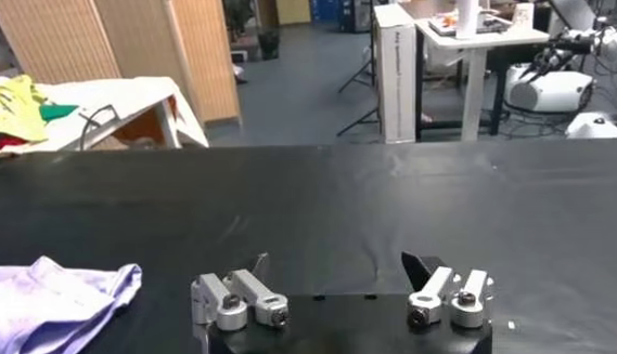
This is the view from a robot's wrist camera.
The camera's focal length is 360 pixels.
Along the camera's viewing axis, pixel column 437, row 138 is 93.4 inches out.
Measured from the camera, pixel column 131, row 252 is 18.0 inches away.
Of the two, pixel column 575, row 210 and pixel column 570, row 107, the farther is pixel column 570, row 107.
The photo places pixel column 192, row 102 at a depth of 92.3 inches.
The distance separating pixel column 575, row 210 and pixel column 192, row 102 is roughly 89.5 inches.
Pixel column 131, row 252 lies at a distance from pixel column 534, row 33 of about 53.5 inches.
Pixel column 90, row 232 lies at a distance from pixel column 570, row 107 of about 112.3 inches.
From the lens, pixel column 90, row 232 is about 20.0 inches away.
